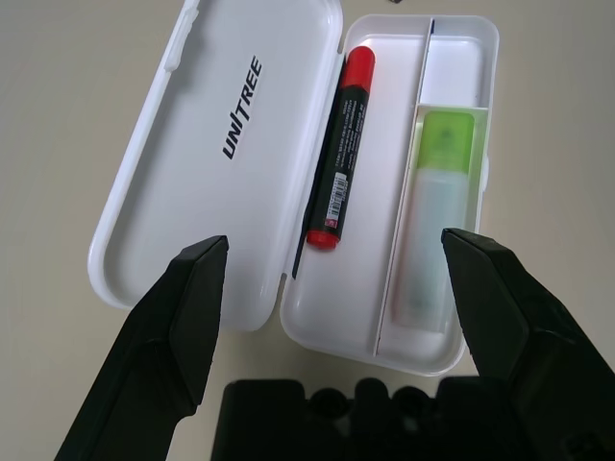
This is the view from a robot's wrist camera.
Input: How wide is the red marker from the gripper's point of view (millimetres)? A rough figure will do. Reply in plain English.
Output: A gripper closing on the red marker needs an opening of about 15 millimeters.
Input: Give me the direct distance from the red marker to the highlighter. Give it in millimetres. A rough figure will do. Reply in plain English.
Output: Going straight from the red marker to the highlighter covers 61 millimeters.
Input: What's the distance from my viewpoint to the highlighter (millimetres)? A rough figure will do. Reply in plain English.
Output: The camera is separated from the highlighter by 187 millimeters.
